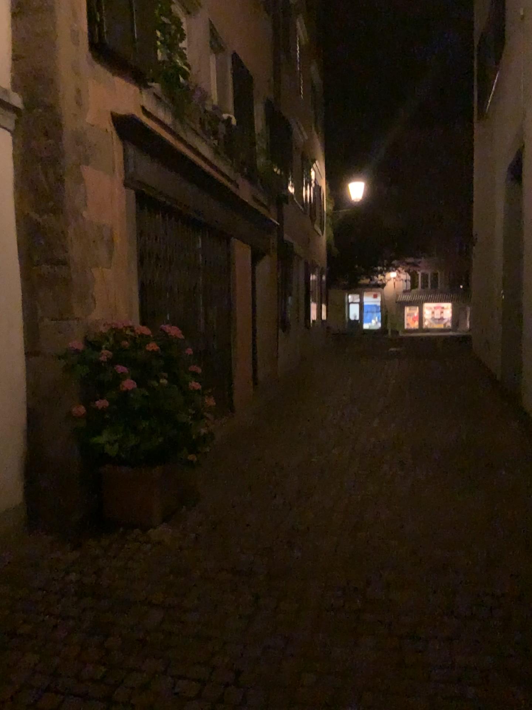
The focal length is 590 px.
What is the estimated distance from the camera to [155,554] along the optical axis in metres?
3.40

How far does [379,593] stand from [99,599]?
1387 millimetres

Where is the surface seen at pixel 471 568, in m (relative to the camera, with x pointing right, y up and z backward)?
(1.08, -1.16, -3.11)

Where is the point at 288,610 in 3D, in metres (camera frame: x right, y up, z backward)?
(0.11, -1.25, -2.82)

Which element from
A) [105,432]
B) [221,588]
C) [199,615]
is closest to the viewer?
[199,615]

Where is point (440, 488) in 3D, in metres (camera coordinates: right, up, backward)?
(1.28, -1.03, -4.32)

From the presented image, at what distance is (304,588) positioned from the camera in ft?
9.91

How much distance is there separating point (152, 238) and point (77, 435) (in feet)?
6.06

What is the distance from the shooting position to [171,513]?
397cm

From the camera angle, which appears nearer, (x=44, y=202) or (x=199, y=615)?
(x=199, y=615)

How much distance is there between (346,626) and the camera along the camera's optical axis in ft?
8.73

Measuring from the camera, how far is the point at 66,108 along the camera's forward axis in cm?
368

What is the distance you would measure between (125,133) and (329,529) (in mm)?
3063

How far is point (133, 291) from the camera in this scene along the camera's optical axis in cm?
442

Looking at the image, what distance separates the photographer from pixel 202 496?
4.32 meters

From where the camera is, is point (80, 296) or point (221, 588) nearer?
point (221, 588)

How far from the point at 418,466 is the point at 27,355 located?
123 inches

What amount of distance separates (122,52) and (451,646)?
4134 mm

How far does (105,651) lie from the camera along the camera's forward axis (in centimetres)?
251

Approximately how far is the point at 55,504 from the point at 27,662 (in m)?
1.39

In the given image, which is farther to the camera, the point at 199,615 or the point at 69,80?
the point at 69,80

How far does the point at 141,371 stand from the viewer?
12.7 feet

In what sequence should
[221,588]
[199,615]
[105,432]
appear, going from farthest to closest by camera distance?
[105,432], [221,588], [199,615]
